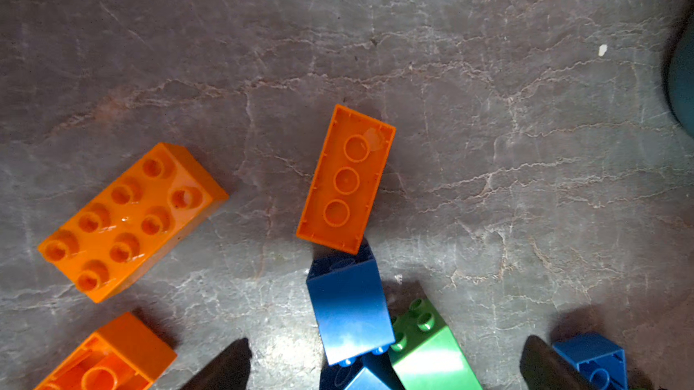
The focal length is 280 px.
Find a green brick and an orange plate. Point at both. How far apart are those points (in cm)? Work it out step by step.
Green brick: at (431, 367), depth ≈ 13.2 cm
Orange plate: at (357, 144), depth ≈ 14.0 cm
Gap across the image ≈ 10.7 cm
Depth gap = 14.0 - 13.2 = 0.8 cm
Straight-line distance = √(gap across the image² + depth gap²) = √(10.7² + 0.8²) = 10.7 cm
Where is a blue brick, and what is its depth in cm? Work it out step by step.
Pixel: (344, 278)
Edge pixels: (315, 315), (384, 296)
Apparent span = √((384 - 315)² + (315 - 296)²) = 72 px
Physical span ≈ 3.2 cm
Depth = focal length · physical span / apparent span = 280 · 3.2 / 72 = 12.4 cm
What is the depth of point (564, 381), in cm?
7.3
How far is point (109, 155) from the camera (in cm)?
13.3
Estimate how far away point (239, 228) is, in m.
0.144
